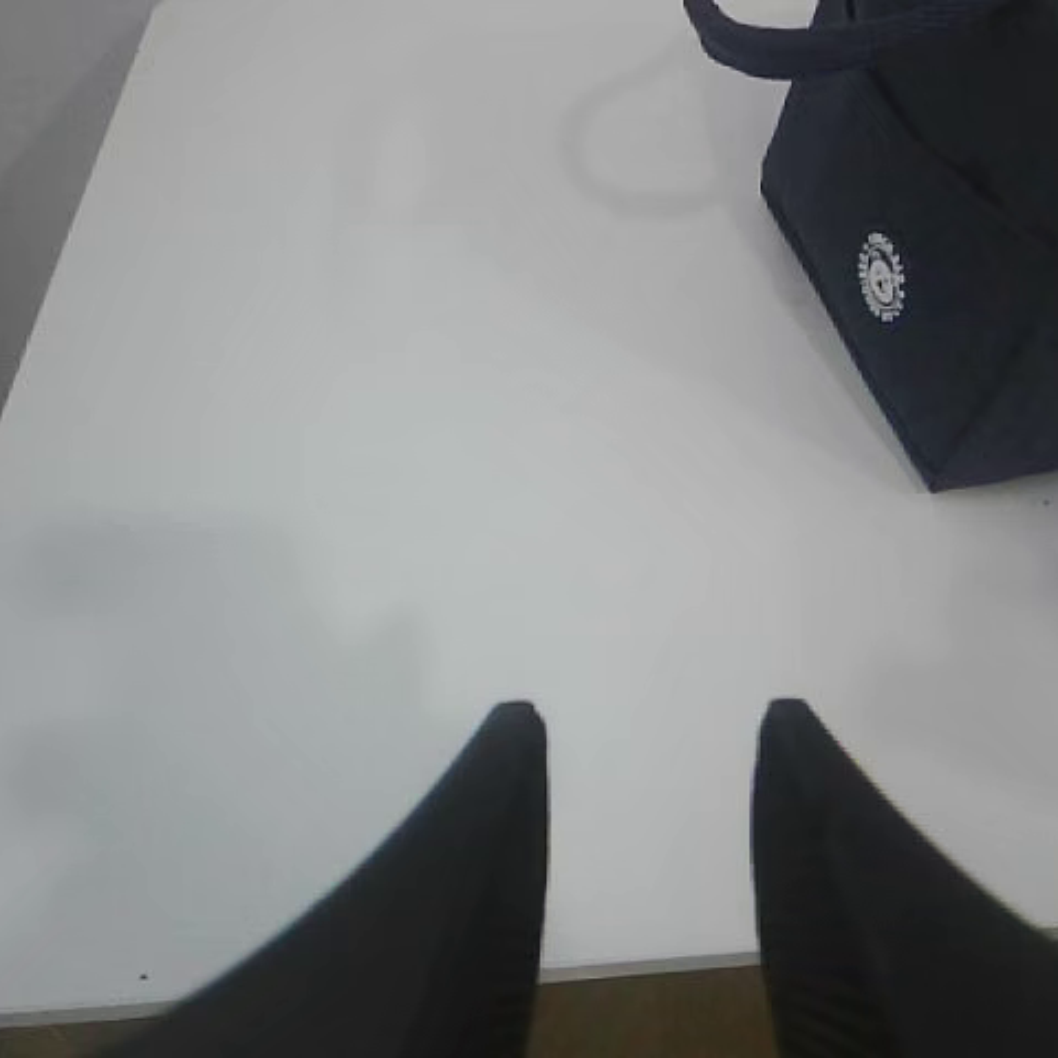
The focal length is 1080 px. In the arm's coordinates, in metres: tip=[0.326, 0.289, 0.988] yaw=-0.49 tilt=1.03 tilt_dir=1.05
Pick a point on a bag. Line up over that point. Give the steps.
Bag: at (1028, 241)
Going straight down, the gripper lands: below the picture
Offset right in the picture ≈ 0.102 m
Offset up in the picture ≈ 0.180 m
Picture right, in the arm's axes = (cos(yaw), sin(yaw)) = (cos(-0.49), sin(-0.49)) = (0.882, -0.471)
Picture up, in the arm's axes = (-sin(yaw), cos(yaw)) = (0.471, 0.882)
Move = offset right × picture right + offset up × picture up = 0.102 × (0.882, -0.471) + 0.180 × (0.471, 0.882) = (0.175, 0.111) m
Target = tip + move = (0.326, 0.289) + (0.175, 0.111) = (0.501, 0.400) m
Length of the move = √(0.175² + 0.111²) = 0.207 m
Lined up before moving (within 0.02 m)? 0.207 ≥ 0.02, so no
